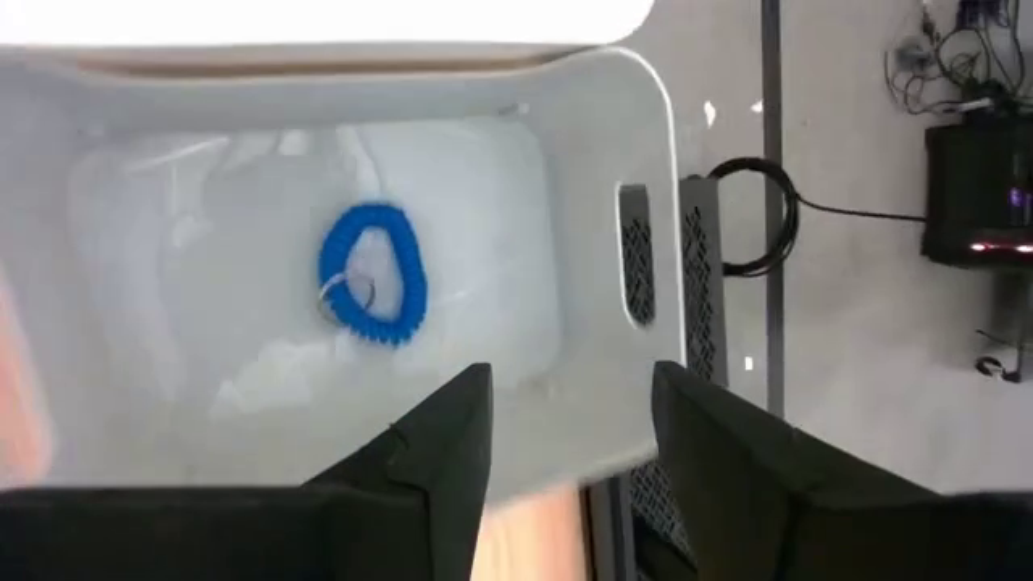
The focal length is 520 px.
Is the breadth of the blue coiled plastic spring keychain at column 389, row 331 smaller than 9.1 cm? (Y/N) Y
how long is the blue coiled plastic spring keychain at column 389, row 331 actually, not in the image 5.6 cm
